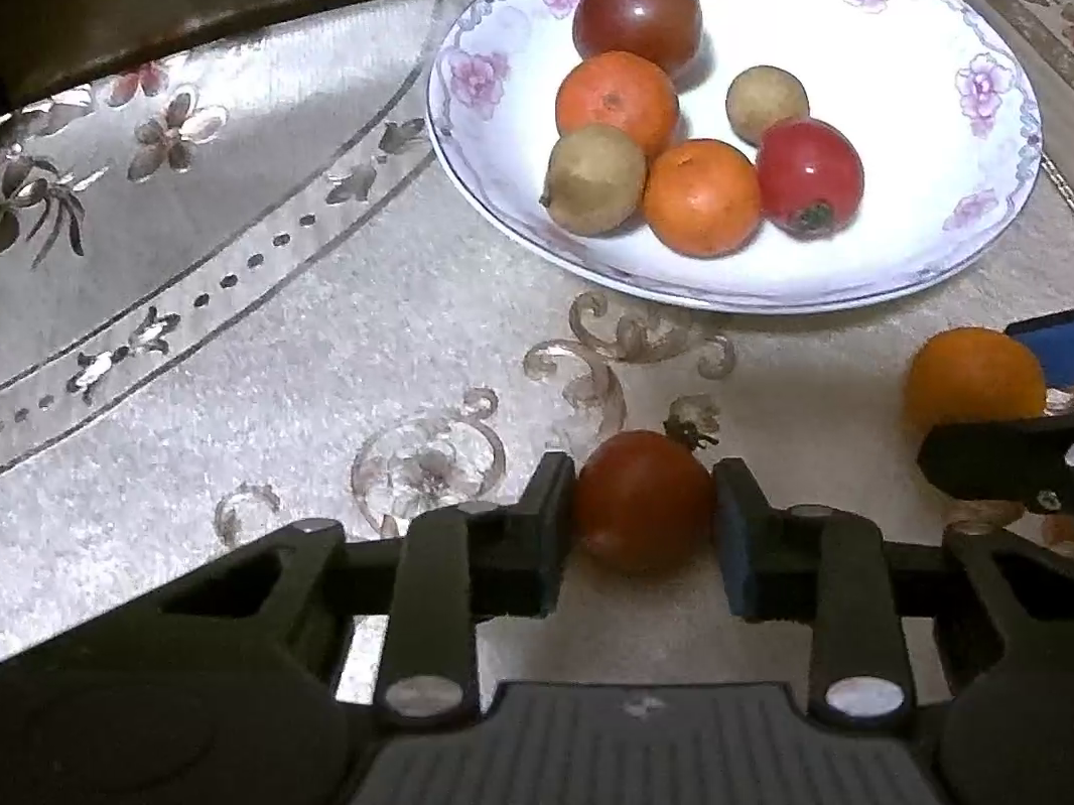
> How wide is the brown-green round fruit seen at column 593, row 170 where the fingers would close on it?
The brown-green round fruit seen at column 593, row 170 has a width of 2.4 cm.
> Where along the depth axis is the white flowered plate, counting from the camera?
The z-distance from the camera to the white flowered plate is 24.1 cm.
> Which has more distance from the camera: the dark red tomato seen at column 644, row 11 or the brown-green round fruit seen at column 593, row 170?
When the brown-green round fruit seen at column 593, row 170 and the dark red tomato seen at column 644, row 11 are compared by camera distance, the farther is the dark red tomato.
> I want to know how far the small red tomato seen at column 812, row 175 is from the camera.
The scene depth at the small red tomato seen at column 812, row 175 is 18.6 cm.
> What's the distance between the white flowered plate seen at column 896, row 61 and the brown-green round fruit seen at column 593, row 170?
The straight-line distance between the white flowered plate seen at column 896, row 61 and the brown-green round fruit seen at column 593, row 170 is 12.8 cm.
